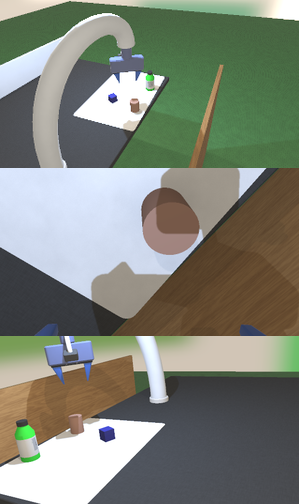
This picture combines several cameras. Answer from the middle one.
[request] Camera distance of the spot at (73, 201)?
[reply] 26.2cm or so.
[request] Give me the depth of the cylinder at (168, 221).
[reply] The cylinder at (168, 221) sits about 21.4cm away.
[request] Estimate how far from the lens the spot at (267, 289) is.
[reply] Depth: 59.9cm.
